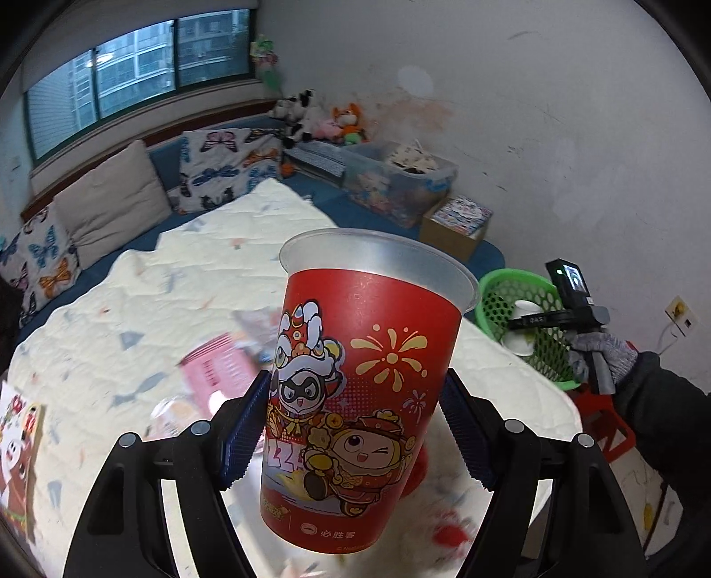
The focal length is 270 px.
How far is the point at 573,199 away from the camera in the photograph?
26.91 inches

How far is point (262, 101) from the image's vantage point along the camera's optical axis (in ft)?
4.946

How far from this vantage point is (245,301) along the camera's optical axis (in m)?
0.356

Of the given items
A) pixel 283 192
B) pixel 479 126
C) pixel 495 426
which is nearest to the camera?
pixel 495 426

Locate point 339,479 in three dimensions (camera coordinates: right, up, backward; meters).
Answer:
(-0.005, -0.055, -0.073)

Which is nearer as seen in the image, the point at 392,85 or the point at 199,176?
the point at 392,85

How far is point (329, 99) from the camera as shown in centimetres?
128.8

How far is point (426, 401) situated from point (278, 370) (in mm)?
53

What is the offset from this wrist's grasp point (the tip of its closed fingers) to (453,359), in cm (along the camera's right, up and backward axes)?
(11.9, -3.4, -17.9)

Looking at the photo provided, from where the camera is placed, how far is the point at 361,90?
111.0cm

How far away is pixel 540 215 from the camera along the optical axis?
817mm

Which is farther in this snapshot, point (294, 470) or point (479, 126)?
point (479, 126)

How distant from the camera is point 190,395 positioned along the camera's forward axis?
214 millimetres

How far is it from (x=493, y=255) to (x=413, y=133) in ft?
2.168

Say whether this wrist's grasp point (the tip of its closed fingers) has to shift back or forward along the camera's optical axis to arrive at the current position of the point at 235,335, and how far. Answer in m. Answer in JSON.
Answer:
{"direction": "forward", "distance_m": 0.111}

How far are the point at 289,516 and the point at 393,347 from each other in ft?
0.233

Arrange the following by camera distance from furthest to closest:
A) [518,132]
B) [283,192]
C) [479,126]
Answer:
[479,126] → [518,132] → [283,192]

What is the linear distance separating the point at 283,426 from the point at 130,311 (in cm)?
41.4

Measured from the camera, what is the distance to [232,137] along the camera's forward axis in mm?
1188

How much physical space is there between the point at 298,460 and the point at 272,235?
1.423 feet

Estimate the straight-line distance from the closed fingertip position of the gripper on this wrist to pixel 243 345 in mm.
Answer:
138

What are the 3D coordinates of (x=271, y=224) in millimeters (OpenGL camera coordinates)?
(-153, 144, -475)

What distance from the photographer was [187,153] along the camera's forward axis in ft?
3.579

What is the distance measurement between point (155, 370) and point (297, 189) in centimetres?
121.6

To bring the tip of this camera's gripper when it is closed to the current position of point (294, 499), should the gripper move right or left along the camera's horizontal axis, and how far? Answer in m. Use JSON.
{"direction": "left", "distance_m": 0.020}

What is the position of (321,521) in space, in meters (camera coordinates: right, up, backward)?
(-0.011, -0.074, -0.070)
